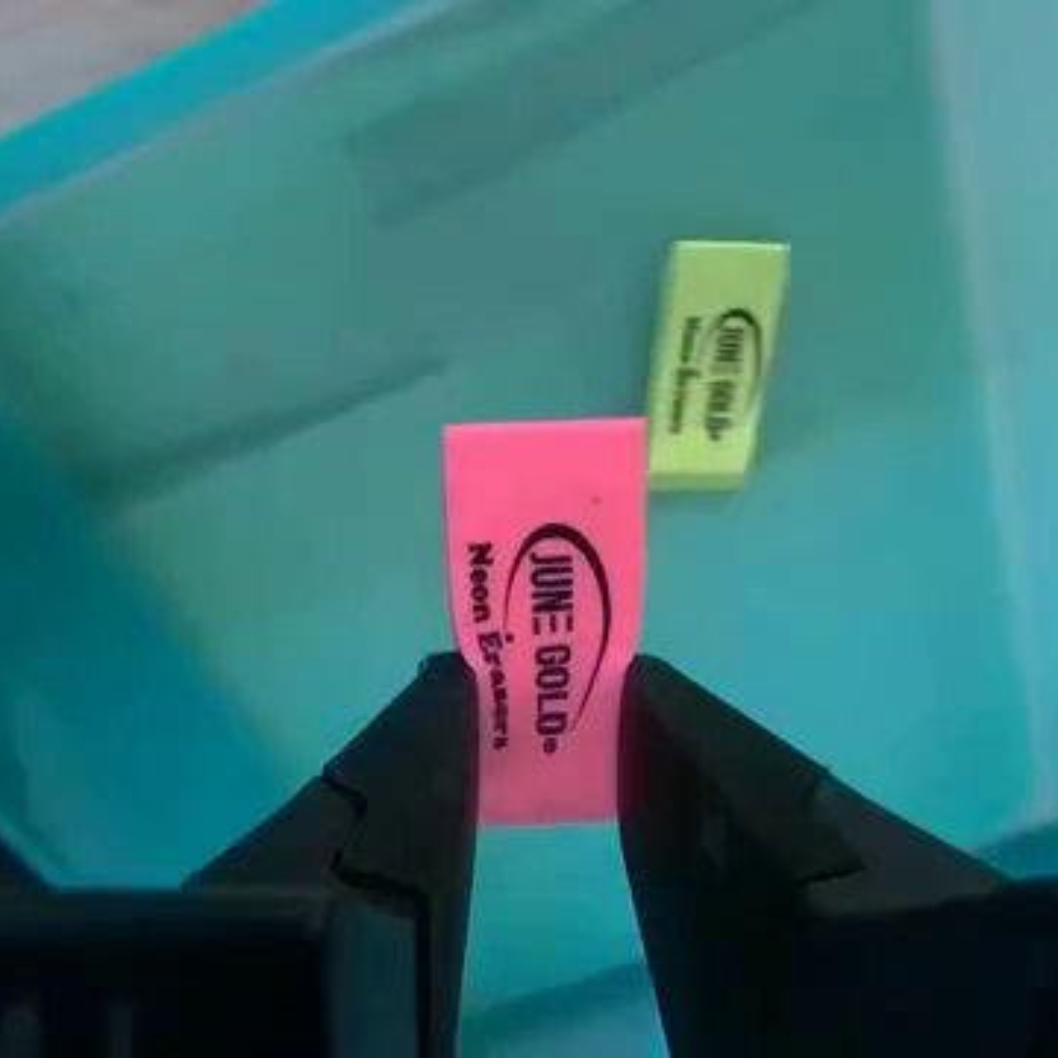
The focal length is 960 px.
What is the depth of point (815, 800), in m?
0.071
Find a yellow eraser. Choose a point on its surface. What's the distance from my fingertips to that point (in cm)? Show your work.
Where the fingertips would meet: pixel (556, 704), depth ≈ 11.0 cm
Yellow eraser: pixel (727, 277), depth ≈ 16.6 cm
Forward = object depth - fingertip depth = 16.6 - 11.0 = 5.6 cm
Right of the fingertips ≈ 3.5 cm
Down from the fingertips ≈ -6.4 cm
Straight-line distance = sqrt(forward^2 + right^2 + down^2) = sqrt(5.6^2 + 3.5^2 + (-6.4)^2) = 9.2 cm
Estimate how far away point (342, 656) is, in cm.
21.1
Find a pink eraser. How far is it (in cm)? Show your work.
Pixel: (542, 480)
Edge pixels: (545, 424), (545, 821)
Size in the image = 821 - 424 = 397 px
Real size ≈ 4.3 cm
Depth = focal length * real size / size in the image = 960 * 4.3 / 397 = 10.4 cm
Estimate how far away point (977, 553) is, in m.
0.209
